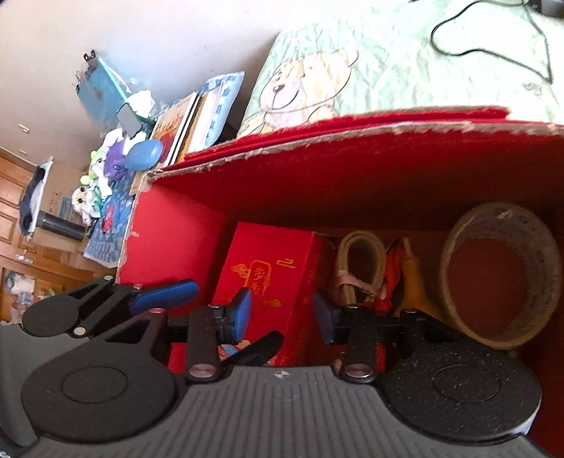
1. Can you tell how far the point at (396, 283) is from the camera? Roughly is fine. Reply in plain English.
17 cm, roughly.
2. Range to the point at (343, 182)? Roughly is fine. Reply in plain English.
Depth: 15 cm.
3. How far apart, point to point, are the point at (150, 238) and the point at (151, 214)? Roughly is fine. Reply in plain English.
Looks like 2 cm.
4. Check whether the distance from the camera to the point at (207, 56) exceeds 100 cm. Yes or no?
no
